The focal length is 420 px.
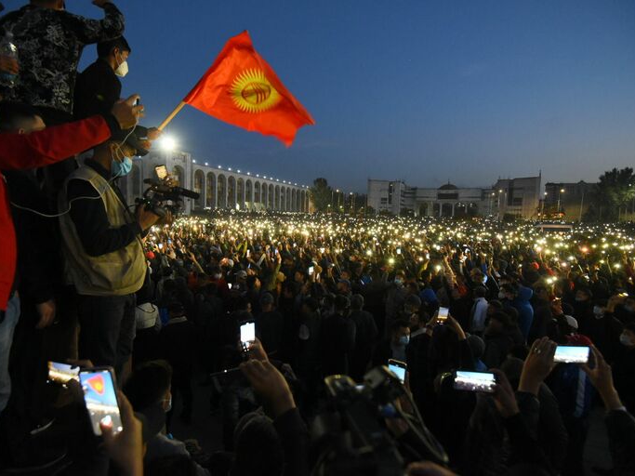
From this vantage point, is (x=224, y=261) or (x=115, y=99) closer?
(x=115, y=99)

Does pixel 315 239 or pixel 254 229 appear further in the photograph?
pixel 254 229

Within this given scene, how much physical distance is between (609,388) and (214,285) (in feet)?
24.3

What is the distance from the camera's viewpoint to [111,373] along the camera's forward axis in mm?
1813

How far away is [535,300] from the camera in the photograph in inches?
347

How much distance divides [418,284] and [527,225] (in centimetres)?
3745

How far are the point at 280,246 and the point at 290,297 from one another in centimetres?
1037

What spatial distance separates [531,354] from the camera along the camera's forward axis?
2534 mm

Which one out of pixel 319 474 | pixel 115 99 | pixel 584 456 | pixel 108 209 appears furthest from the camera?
pixel 584 456

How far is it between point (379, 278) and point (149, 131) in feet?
27.8

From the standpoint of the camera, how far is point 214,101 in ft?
16.2

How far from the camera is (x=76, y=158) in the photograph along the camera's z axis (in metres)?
3.86

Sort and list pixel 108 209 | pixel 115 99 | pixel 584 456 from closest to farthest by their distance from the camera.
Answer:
pixel 108 209 < pixel 115 99 < pixel 584 456

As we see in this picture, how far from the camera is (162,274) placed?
1042 centimetres

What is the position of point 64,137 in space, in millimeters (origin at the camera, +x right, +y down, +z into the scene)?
(-1181, -471, 1914)

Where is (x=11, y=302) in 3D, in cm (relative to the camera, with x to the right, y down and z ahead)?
(-162, 34, 216)

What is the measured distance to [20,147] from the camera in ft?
6.00

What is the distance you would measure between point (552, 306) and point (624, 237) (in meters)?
23.4

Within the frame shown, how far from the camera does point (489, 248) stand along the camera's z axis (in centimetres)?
2070

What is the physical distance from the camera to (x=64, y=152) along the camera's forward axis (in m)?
1.92

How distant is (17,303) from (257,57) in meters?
3.84

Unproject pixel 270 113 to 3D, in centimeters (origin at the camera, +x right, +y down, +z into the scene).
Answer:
(-63, -163, 546)

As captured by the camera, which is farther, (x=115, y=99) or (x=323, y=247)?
(x=323, y=247)
